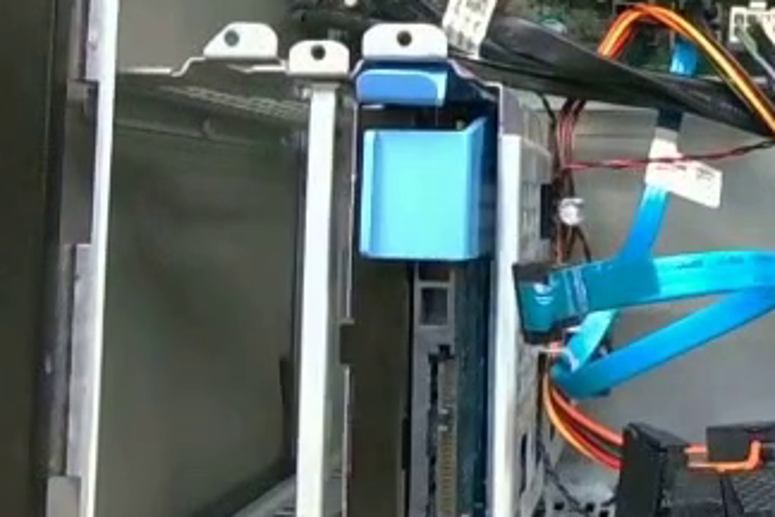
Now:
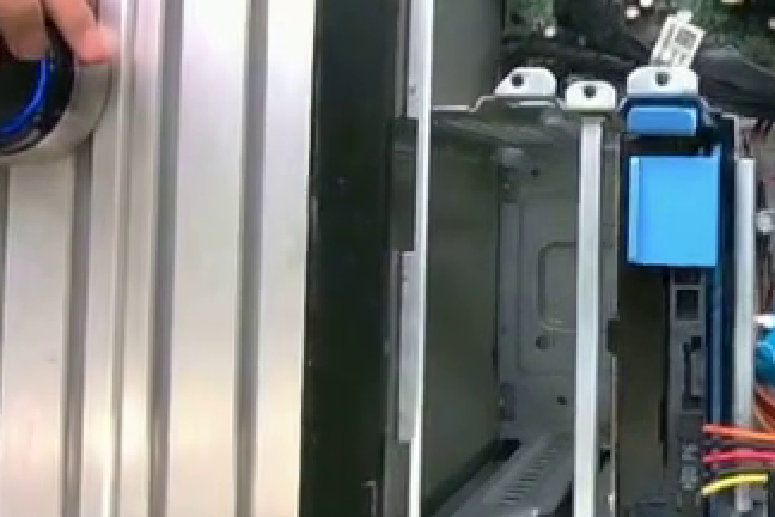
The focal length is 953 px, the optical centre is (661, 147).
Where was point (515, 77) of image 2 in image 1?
[228, 34]
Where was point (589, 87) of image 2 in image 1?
[318, 47]
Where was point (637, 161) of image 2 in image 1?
[373, 135]
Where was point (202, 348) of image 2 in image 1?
out of view
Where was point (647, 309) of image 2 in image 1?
[391, 312]
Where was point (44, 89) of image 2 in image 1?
out of view
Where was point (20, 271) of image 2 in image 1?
out of view
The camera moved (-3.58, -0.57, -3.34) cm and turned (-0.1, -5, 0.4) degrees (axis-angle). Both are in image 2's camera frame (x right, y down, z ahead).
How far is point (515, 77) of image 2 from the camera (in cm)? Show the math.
Same point in image 1: (228, 34)
Lens distortion: small
With the camera's turn undone = (228, 34) rotated by (0.1, 5, -0.4) degrees = (324, 39)
Shift in x = 324 − 515 = -191 px
Pixels from centre = 324 − 661 = -337 px
Depth = (focal length × move right − pixels from centre × move ahead) ÷ shift = (953 × (-3.58) − (-337) × (-3.34)) ÷ (-191) = (-3411.74 − 1125.58) ÷ (-191) = -4537.32 ÷ (-191) = 23.8 cm
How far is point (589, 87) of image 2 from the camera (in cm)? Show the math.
Same point in image 1: (318, 47)
Lens distortion: small
With the camera's turn undone = (318, 47) rotated by (0.1, 5, -0.4) degrees = (409, 50)
Shift in x = 409 − 589 = -180 px
Pixels from centre = 409 − 661 = -252 px
Depth = (focal length × move right − pixels from centre × move ahead) ÷ shift = (953 × (-3.58) − (-252) × (-3.34)) ÷ (-180) = (-3411.74 − 841.68) ÷ (-180) = -4253.42 ÷ (-180) = 23.6 cm
